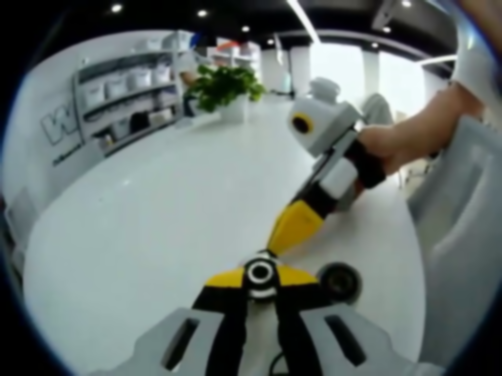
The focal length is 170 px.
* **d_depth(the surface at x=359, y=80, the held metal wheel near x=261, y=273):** 329.6cm
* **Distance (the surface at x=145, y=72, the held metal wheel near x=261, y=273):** 233.9cm
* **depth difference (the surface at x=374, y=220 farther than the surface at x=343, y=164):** 5.3cm
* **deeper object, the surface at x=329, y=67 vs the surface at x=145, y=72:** the surface at x=329, y=67
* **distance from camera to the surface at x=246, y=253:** 15.9cm
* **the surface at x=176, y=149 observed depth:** 48.3cm
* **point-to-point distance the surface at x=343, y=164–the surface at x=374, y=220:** 11.2cm
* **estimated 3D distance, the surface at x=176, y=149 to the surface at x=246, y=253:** 45.3cm
